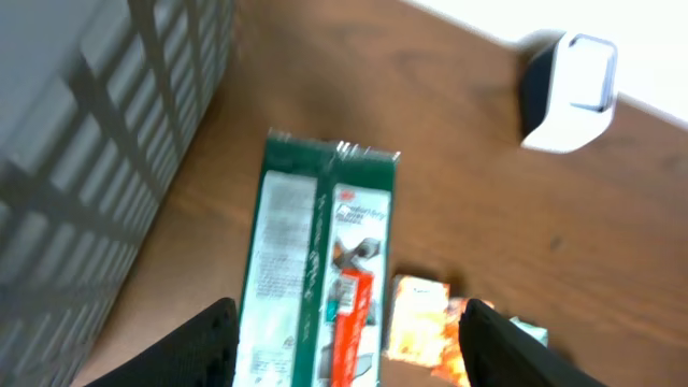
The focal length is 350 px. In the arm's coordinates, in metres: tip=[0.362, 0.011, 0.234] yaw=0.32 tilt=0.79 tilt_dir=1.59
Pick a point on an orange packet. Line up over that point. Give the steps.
Orange packet: at (355, 280)
Where the gripper would land: (268, 301)
Offset right in the image ≈ 0.081 m
Offset up in the image ≈ 0.021 m
Image right, in the arm's axes = (cos(yaw), sin(yaw)) = (cos(0.32), sin(0.32)) = (0.949, 0.315)
Image up, in the arm's axes = (-sin(yaw), cos(yaw)) = (-0.315, 0.949)
Move = offset right * image right + offset up * image up = 0.081 * (0.949, 0.315) + 0.021 * (-0.315, 0.949) = (0.070, 0.045) m
Target = tip + move = (0.362, 0.011) + (0.070, 0.045) = (0.432, 0.056) m
Length of the move = sqrt(0.070^2 + 0.045^2) = 0.083 m
Lined up to begin with (within 0.02 m)? 0.083 >= 0.02, so no
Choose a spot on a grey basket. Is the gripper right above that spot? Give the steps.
Grey basket: at (105, 103)
Where the gripper would land: (268, 301)
Offset right in the image ≈ -0.081 m
Offset up in the image ≈ 0.071 m
Image right, in the arm's axes = (cos(yaw), sin(yaw)) = (cos(0.32), sin(0.32)) = (0.949, 0.315)
Image up, in the arm's axes = (-sin(yaw), cos(yaw)) = (-0.315, 0.949)
Move = offset right * image right + offset up * image up = -0.081 * (0.949, 0.315) + 0.071 * (-0.315, 0.949) = (-0.099, 0.042) m
Target = tip + move = (0.362, 0.011) + (-0.099, 0.042) = (0.263, 0.053) m
Length of the move = sqrt((-0.099)^2 + 0.042^2) = 0.108 m
Lined up (within 0.02 m)? 0.108 >= 0.02, so no
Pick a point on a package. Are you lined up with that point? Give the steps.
Package: at (326, 189)
Where the gripper would land: (268, 301)
Offset right in the image ≈ 0.050 m
Offset up in the image ≈ 0.110 m
Image right, in the arm's axes = (cos(yaw), sin(yaw)) = (cos(0.32), sin(0.32)) = (0.949, 0.315)
Image up, in the arm's axes = (-sin(yaw), cos(yaw)) = (-0.315, 0.949)
Move = offset right * image right + offset up * image up = 0.050 * (0.949, 0.315) + 0.110 * (-0.315, 0.949) = (0.013, 0.120) m
Target = tip + move = (0.362, 0.011) + (0.013, 0.120) = (0.375, 0.131) m
Length of the move = sqrt(0.013^2 + 0.120^2) = 0.121 m
Lined up (within 0.02 m)? 0.121 >= 0.02, so no
